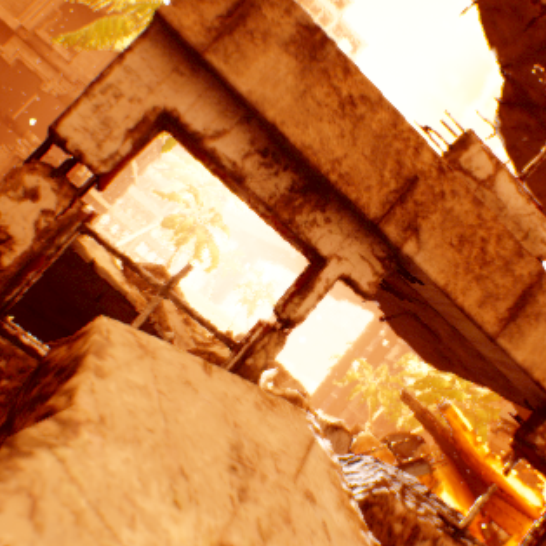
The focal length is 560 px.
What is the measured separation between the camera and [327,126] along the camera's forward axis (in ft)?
11.6

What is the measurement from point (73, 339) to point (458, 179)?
268 cm

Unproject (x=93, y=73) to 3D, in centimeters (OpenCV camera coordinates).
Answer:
(-750, -843, 2494)

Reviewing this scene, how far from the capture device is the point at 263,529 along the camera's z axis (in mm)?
2018

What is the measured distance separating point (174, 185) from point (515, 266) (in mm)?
55759

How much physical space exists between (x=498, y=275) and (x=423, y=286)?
537 mm

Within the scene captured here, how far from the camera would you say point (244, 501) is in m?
2.07

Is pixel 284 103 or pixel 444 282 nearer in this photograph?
pixel 284 103

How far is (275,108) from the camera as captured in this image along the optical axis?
11.4ft

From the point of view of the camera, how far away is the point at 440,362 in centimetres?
767

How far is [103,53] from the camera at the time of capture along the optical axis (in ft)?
82.3

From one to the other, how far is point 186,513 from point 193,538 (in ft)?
0.28

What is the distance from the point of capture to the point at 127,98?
338 cm

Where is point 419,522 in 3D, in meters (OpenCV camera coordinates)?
(1.10, 1.85, 3.97)

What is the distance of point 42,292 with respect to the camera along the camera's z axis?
534cm

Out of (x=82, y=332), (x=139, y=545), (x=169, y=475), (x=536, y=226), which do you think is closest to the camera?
(x=139, y=545)

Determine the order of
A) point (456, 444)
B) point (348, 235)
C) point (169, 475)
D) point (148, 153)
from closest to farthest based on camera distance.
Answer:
point (169, 475) → point (348, 235) → point (456, 444) → point (148, 153)

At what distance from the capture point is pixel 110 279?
518 centimetres

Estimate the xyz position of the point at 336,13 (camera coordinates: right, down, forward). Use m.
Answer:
(8.24, -32.30, 69.99)

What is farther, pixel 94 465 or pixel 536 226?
pixel 536 226

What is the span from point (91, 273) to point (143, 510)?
3.69m

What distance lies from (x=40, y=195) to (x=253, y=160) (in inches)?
48.8

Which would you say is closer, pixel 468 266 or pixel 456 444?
pixel 468 266
